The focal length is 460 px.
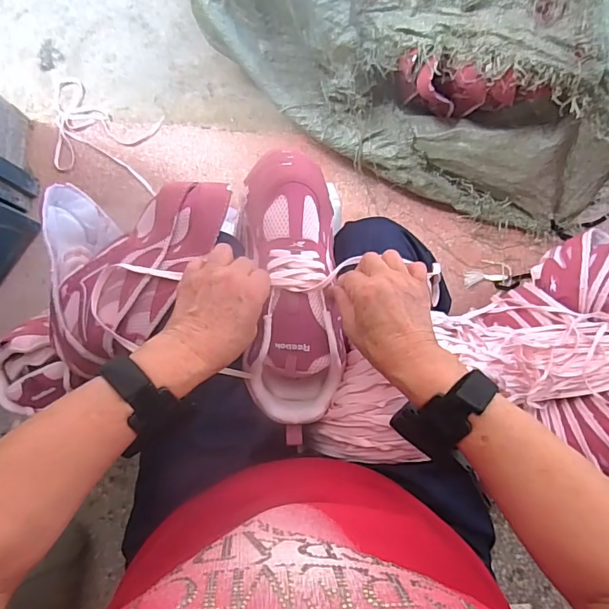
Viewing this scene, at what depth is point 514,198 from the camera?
0.92 metres

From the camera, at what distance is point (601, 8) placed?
650 mm

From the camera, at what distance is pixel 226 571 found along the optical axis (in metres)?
0.22

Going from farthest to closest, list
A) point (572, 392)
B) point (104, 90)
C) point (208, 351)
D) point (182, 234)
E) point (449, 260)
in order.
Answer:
point (104, 90), point (449, 260), point (572, 392), point (182, 234), point (208, 351)

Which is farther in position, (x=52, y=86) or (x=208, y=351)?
(x=52, y=86)

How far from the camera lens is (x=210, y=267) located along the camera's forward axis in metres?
0.40

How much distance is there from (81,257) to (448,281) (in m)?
0.67

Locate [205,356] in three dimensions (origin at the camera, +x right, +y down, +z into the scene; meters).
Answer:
(-0.076, 0.040, 0.350)

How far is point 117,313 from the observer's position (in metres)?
0.49

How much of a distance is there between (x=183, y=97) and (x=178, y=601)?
1054mm

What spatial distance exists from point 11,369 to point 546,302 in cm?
83.3

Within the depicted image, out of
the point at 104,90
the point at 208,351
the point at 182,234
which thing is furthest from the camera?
the point at 104,90

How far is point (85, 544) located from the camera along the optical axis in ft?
2.83

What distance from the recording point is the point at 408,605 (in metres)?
0.20

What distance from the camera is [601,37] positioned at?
2.142ft

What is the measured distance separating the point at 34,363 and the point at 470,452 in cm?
54.4

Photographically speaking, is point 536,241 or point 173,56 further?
point 173,56

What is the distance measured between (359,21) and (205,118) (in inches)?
15.11

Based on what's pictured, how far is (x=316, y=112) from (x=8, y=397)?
70.9 cm

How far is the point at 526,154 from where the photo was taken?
0.83 metres

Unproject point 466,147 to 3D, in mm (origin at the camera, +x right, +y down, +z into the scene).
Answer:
(301, -292, 856)

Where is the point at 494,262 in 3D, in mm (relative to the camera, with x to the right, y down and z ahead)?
(385, -86, 940)

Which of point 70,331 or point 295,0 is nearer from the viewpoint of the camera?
point 70,331
